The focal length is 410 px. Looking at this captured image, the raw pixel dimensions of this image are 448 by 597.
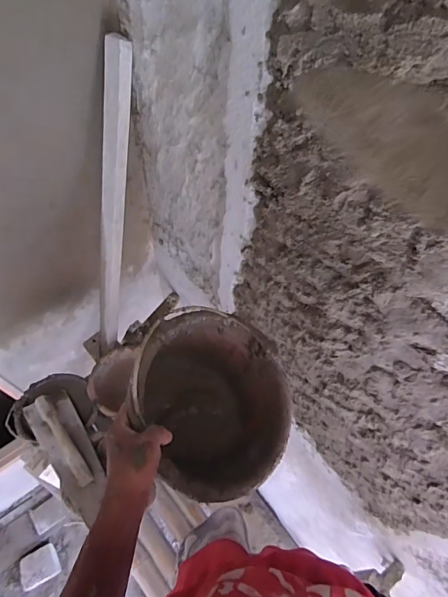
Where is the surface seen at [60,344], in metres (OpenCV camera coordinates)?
(-0.759, 0.215, 1.903)

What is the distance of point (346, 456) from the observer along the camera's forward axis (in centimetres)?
123.5

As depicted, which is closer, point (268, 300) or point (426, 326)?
point (426, 326)

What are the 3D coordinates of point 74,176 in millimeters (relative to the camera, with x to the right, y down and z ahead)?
(-468, -383, 1284)

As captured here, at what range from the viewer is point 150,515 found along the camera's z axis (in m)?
1.372

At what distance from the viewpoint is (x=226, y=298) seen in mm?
1336

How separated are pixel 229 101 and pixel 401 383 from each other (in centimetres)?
60.4

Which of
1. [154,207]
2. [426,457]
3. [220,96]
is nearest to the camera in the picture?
[220,96]

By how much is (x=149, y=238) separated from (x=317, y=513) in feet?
4.818

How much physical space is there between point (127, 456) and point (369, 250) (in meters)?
0.459

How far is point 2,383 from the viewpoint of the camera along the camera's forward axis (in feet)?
6.004

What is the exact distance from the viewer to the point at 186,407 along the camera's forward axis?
68.2cm

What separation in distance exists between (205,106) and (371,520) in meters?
1.374

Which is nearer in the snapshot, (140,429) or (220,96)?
(140,429)

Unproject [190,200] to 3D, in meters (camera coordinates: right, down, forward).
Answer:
(-0.097, -0.283, 1.176)

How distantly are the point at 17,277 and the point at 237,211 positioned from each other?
95.2 centimetres

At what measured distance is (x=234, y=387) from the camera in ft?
2.176

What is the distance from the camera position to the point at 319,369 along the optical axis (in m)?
1.033

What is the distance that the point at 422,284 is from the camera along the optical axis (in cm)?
59.2

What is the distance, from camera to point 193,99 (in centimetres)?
86.5

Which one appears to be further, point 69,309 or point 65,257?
point 69,309

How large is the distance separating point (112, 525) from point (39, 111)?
1.055 metres

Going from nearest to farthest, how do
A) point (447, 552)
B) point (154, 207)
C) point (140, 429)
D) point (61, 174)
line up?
point (140, 429) → point (447, 552) → point (61, 174) → point (154, 207)
